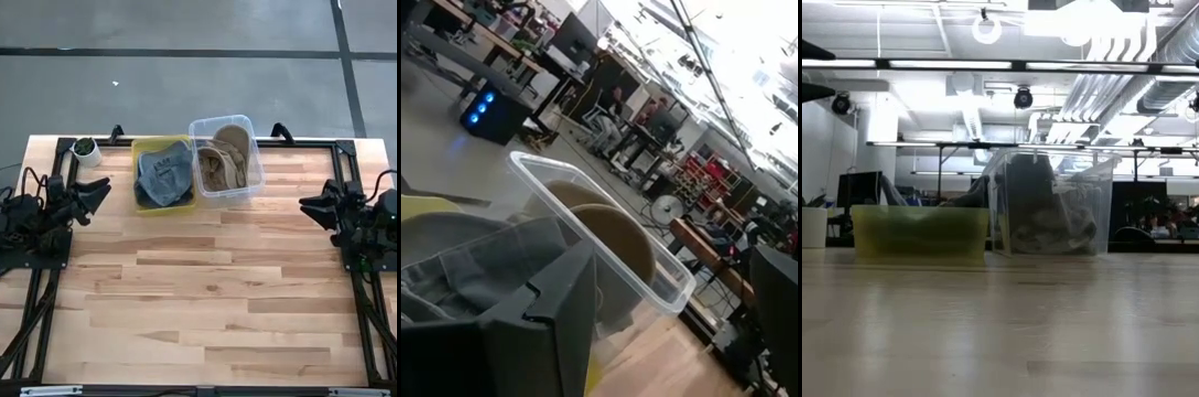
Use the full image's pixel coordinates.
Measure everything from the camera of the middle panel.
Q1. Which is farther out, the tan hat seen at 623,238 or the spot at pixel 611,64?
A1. The spot at pixel 611,64.

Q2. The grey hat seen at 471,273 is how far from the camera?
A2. About 1.1 feet.

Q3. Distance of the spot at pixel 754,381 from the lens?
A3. About 2.2 feet.

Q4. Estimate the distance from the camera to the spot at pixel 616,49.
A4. About 17.3 feet.

